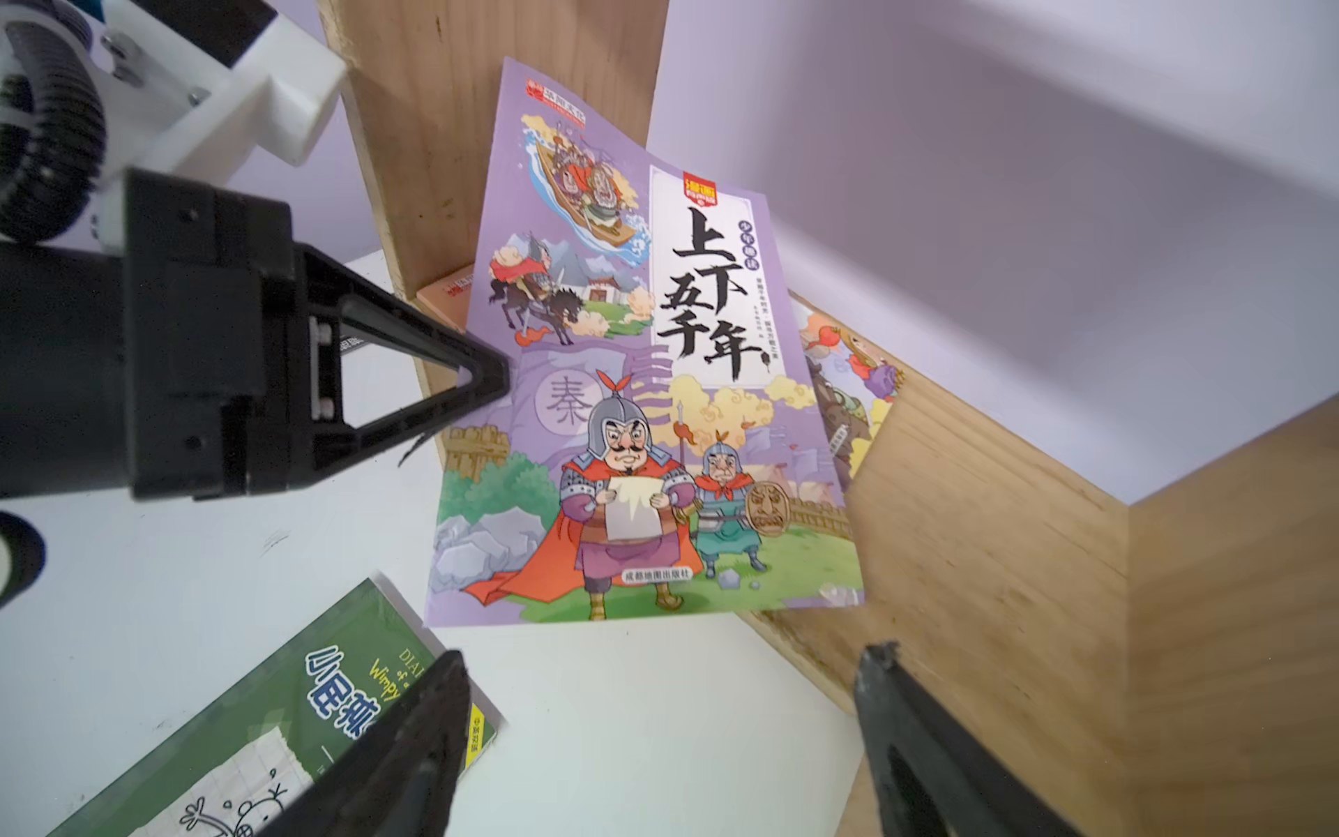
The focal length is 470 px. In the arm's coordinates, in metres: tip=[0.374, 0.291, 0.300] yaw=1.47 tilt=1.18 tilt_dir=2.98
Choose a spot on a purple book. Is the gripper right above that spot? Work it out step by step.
Purple book: pixel (636, 406)
Spot straight below the gripper: (593, 792)
Gap right in the image ≈ -0.004 m
Gap up in the image ≈ 0.114 m
Image right, in the arm's axes = (cos(yaw), sin(yaw)) = (cos(1.47), sin(1.47)) = (0.101, 0.995)
Image up, in the arm's axes = (-sin(yaw), cos(yaw)) = (-0.995, 0.101)
Move = gap right · image right + gap up · image up = -0.004 · (0.101, 0.995) + 0.114 · (-0.995, 0.101) = (-0.114, 0.008) m
New position = tip + move = (0.374, 0.291) + (-0.114, 0.008) = (0.260, 0.299) m
Length of the move = √((-0.114)² + 0.008²) = 0.114 m
Lined up (within 0.02 m)? 0.114 ≥ 0.02, so no
